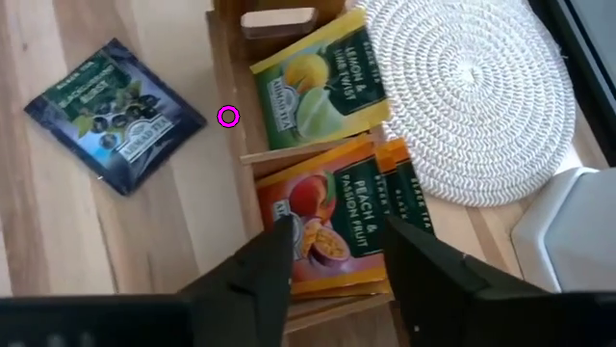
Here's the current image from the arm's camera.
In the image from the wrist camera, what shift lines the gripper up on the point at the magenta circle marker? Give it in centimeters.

5.2 to the left; 2.9 up

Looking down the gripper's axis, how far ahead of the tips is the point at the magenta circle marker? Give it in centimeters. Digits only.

5.5

